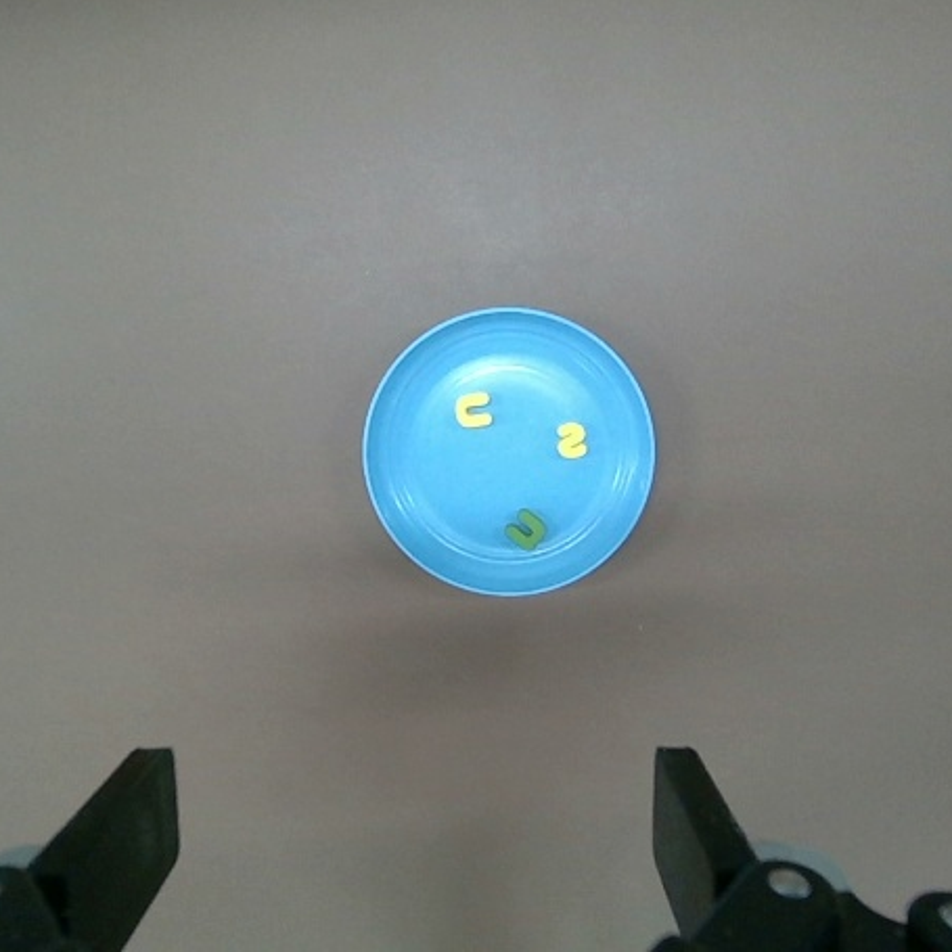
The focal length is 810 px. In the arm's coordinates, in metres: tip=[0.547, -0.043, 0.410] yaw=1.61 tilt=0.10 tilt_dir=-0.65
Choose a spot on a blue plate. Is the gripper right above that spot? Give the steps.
Blue plate: pixel (511, 423)
Spot straight below the gripper: (490, 453)
Gap right in the image ~ 0.015 m
Gap up in the image ~ 0.020 m
Image right, in the arm's axes = (cos(yaw), sin(yaw)) = (cos(1.61), sin(1.61)) = (-0.039, 0.999)
Image up, in the arm's axes = (-sin(yaw), cos(yaw)) = (-0.999, -0.039)
Move = gap right * image right + gap up * image up = 0.015 * (-0.039, 0.999) + 0.020 * (-0.999, -0.039) = (-0.021, 0.014) m
Target = tip + move = (0.547, -0.043) + (-0.021, 0.014) = (0.526, -0.029) m
Distance to move = sqrt((-0.021)**2 + 0.014**2) = 0.025 m
Lined up (within 0.02 m)? 0.025 >= 0.02, so no
